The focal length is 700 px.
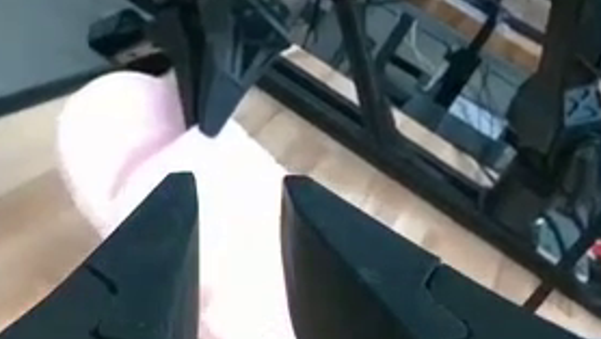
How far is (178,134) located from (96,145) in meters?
0.05

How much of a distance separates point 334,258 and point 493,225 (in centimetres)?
67.3

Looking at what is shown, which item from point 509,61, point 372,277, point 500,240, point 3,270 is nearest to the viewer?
point 372,277

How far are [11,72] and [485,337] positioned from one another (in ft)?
7.43

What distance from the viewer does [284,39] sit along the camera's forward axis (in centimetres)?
40.4

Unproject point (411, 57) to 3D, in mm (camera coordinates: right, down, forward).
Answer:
(429, -451, 2858)

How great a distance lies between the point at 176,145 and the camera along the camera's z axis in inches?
14.94

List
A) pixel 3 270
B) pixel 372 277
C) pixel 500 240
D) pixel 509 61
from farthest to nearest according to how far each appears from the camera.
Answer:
pixel 509 61 → pixel 500 240 → pixel 3 270 → pixel 372 277

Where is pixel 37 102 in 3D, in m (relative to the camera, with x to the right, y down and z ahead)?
(-0.212, -0.053, 0.541)

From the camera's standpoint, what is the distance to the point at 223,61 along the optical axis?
38.6cm

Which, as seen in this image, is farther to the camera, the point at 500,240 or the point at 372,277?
the point at 500,240

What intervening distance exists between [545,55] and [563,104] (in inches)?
1.82

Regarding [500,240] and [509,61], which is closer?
[500,240]

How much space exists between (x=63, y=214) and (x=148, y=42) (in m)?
0.13

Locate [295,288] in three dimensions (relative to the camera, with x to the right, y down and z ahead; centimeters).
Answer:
(-0.1, 1.6, 9.8)

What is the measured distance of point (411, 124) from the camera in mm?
879

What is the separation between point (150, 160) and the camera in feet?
1.24

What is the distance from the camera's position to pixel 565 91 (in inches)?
25.41

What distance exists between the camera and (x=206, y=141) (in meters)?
0.38

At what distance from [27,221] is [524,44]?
140.4 centimetres

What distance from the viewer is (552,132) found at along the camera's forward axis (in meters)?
0.66

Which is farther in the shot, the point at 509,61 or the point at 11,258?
the point at 509,61

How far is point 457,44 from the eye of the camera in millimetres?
1674
